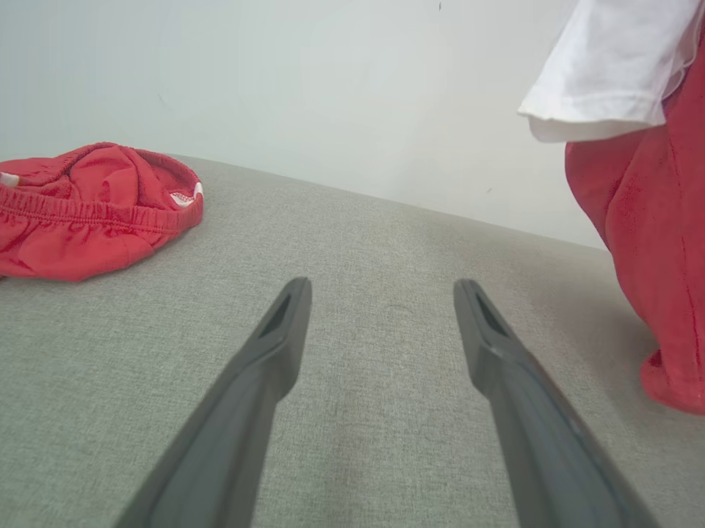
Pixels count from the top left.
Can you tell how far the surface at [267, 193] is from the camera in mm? 412
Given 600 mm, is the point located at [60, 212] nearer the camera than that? yep
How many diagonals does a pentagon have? Five
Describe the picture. Two grey gripper fingers reach over a grey, fabric-like surface, with a crumpled red elasticated garment on the left, red and white fabric on the right, and a pale wall behind.
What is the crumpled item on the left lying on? A grey, fabric-like surface
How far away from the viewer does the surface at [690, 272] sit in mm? 188
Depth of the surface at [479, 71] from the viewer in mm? 571
